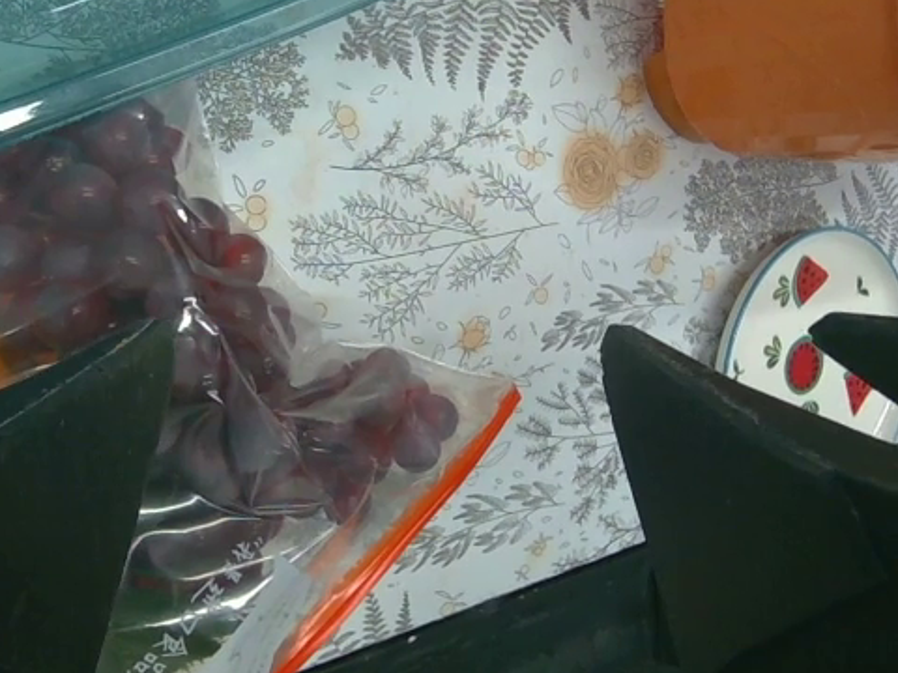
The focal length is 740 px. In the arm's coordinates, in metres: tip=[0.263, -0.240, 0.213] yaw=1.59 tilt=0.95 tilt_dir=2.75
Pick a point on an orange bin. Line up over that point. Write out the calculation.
Orange bin: pixel (812, 47)
Where the gripper would land: (239, 297)
Gap right in the picture ≈ 0.250 m
Gap up in the picture ≈ 0.104 m
Picture right, in the arm's axes = (cos(yaw), sin(yaw)) = (cos(1.59), sin(1.59)) = (-0.019, 1.000)
Picture up, in the arm's axes = (-sin(yaw), cos(yaw)) = (-1.000, -0.019)
Move = gap right · picture right + gap up · picture up = 0.250 · (-0.019, 1.000) + 0.104 · (-1.000, -0.019) = (-0.109, 0.248) m
New position = tip + move = (0.263, -0.240) + (-0.109, 0.248) = (0.154, 0.008) m
Length of the move = √((-0.109)² + 0.248²) = 0.271 m
Lined up before the move (within 0.02 m)? 0.271 ≥ 0.02, so no
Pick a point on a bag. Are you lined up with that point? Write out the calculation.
Bag: pixel (309, 451)
Where the gripper would land: (239, 297)
Gap right in the picture ≈ 0.024 m
Gap up in the picture ≈ -0.053 m
Picture right, in the arm's axes = (cos(yaw), sin(yaw)) = (cos(1.59), sin(1.59)) = (-0.019, 1.000)
Picture up, in the arm's axes = (-sin(yaw), cos(yaw)) = (-1.000, -0.019)
Move = gap right · picture right + gap up · picture up = 0.024 · (-0.019, 1.000) + (-0.053) · (-1.000, -0.019) = (0.053, 0.025) m
New position = tip + move = (0.263, -0.240) + (0.053, 0.025) = (0.316, -0.215) m
Length of the move = √(0.053² + 0.025²) = 0.059 m
Lined up (within 0.02 m)? 0.059 ≥ 0.02, so no
